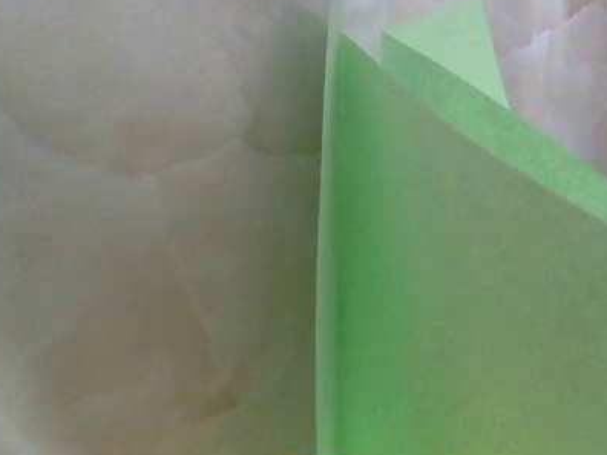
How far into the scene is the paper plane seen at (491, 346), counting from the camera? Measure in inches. The depth is 3.5 in.
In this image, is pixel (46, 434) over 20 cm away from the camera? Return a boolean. false
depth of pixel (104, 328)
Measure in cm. It's roughly 8.4 cm from the lens.
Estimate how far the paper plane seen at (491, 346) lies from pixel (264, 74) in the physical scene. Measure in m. It's about 0.056 m.
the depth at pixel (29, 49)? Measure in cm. It's 7.3 cm away.
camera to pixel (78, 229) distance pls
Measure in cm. About 8.0 cm from the camera.
